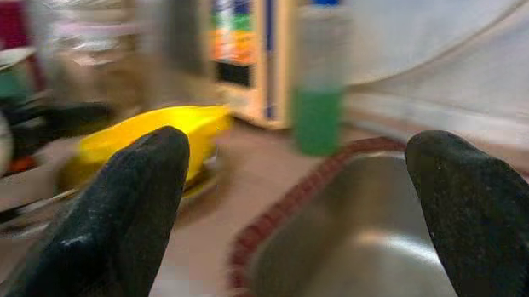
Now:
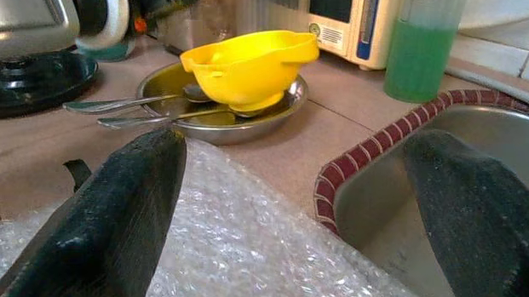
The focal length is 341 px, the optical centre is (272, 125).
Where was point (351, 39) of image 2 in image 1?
[258, 103]
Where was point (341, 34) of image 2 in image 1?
[248, 99]
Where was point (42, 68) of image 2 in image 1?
out of view
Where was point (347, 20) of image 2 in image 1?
[253, 87]
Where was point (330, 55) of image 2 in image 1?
[242, 120]
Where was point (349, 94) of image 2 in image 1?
[262, 156]
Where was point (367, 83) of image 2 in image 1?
[279, 143]
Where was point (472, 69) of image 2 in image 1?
[368, 117]
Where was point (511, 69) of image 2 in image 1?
[399, 115]
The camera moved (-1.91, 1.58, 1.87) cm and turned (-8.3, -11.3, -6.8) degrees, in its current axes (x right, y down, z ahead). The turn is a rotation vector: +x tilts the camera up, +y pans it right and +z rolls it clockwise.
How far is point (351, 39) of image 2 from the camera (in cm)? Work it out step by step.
Match in image 1: (258, 103)
Lens distortion: small
Corrected for the turn = (258, 103) rotated by (8.3, 11.3, 6.8) degrees = (332, 54)
Shift in x = 332 − 351 = -19 px
Pixels from centre = 332 − 272 = 60 px
Depth = (focal length × move right − pixels from centre × move ahead) / shift = (341 × (-1.91) − 60 × 1.87) / (-19) = (-651.31 − 112.2) / (-19) = -763.51 / (-19) = 40.2 cm
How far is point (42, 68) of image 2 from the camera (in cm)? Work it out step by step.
Match in image 1: out of view, so can't triangulate
Depth ≈ 37.9 cm
